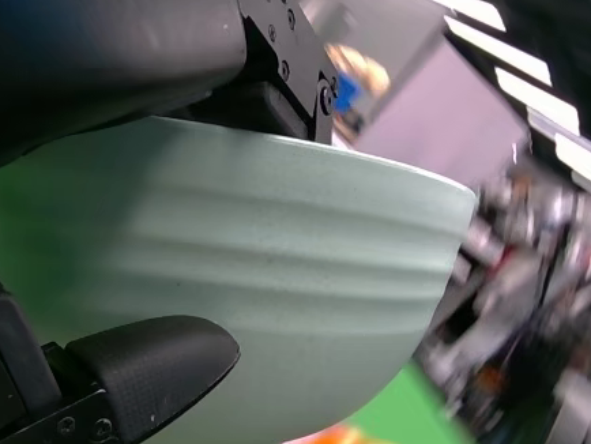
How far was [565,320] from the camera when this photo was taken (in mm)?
2774

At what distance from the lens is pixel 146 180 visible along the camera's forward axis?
9.6 centimetres

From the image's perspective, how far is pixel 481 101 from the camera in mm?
4110

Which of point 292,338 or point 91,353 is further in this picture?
point 292,338

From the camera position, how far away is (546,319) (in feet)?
9.169

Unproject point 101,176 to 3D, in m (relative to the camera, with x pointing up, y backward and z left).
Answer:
(0.008, -0.096, 0.036)

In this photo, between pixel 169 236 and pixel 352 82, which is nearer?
pixel 169 236

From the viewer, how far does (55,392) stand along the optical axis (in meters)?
0.070

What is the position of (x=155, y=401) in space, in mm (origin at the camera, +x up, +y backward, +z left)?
(-28, -82, 22)

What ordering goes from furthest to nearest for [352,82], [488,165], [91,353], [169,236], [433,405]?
1. [488,165]
2. [352,82]
3. [433,405]
4. [169,236]
5. [91,353]

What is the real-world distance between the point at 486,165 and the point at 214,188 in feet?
14.385

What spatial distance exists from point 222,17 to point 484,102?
4.381m

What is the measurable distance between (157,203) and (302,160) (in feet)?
0.093

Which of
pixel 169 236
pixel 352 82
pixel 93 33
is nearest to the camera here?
pixel 93 33

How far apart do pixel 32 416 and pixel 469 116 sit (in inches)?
170.52

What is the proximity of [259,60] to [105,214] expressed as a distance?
40 mm

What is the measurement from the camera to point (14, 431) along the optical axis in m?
0.065

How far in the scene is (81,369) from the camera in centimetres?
7.6

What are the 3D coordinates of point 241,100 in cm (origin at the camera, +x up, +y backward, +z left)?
(2.2, -9.8, 1.0)

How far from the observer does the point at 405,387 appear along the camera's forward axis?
71.5 centimetres

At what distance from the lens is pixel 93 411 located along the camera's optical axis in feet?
0.238

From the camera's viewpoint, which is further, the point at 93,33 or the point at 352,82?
the point at 352,82
